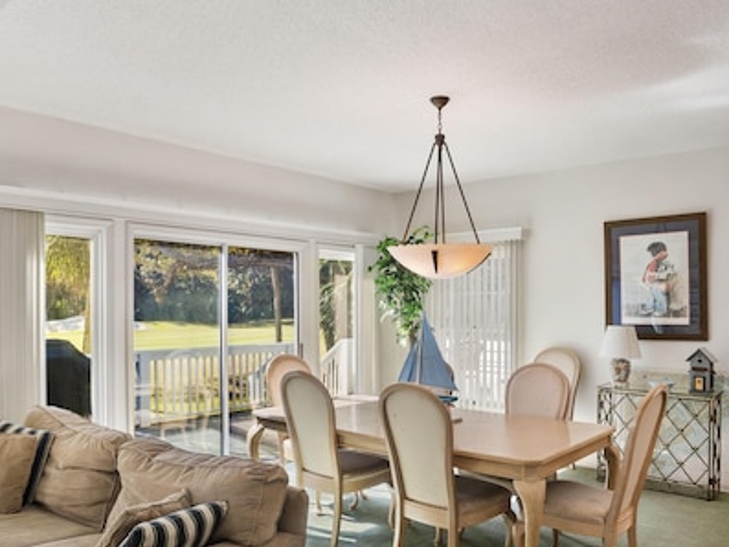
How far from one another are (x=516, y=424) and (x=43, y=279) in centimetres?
293

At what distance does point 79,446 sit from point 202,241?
2.29 meters

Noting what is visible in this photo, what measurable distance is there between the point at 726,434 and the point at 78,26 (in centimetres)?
482

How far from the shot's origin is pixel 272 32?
2.82m

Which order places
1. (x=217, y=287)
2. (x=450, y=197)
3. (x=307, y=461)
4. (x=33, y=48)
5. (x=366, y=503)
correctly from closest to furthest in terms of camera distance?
(x=33, y=48) → (x=307, y=461) → (x=366, y=503) → (x=217, y=287) → (x=450, y=197)

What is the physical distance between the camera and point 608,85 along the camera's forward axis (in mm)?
3516

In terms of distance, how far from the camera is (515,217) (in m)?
5.77

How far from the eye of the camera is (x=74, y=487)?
270 centimetres

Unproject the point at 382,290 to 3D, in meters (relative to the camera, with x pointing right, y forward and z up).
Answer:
(0.17, 6.09, -0.17)

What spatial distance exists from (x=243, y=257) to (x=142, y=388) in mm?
1334

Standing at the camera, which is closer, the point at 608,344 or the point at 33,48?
the point at 33,48

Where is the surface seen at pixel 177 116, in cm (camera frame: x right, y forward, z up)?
(-118, 405, 98)

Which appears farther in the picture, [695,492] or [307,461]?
[695,492]

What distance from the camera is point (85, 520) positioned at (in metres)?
2.64

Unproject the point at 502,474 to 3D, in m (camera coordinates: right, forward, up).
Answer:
(0.61, 2.78, -0.89)

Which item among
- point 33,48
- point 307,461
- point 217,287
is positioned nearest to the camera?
point 33,48

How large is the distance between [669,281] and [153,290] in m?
3.87

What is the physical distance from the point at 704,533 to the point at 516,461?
1.84 m

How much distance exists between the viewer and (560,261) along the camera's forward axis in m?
5.52

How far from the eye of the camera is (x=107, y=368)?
4195 millimetres

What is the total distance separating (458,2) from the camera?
8.41 ft

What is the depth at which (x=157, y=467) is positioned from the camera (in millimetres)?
2394
